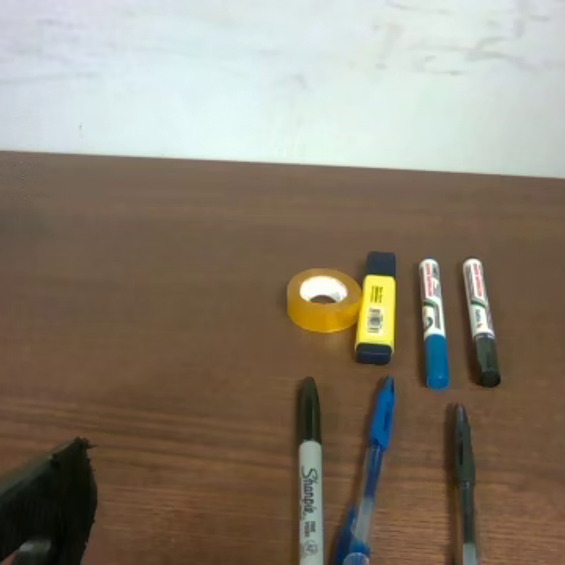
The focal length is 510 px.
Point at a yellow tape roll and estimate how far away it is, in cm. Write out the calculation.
Position in the image: (324, 319)
Edge pixels: (287, 300), (360, 300)
Size in pixels = 360 − 287 = 73 px
Actual size ≈ 5.3 cm
Distance from the camera = focal length × actual size / size in pixels = 510 × 5.3 / 73 = 37.0 cm
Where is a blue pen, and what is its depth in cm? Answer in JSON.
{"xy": [435, 342], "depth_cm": 34.5}
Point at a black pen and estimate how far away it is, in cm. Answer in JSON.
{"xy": [463, 429], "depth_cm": 29.5}
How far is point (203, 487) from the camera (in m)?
0.268
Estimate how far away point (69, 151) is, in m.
0.631
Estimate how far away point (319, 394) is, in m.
0.322
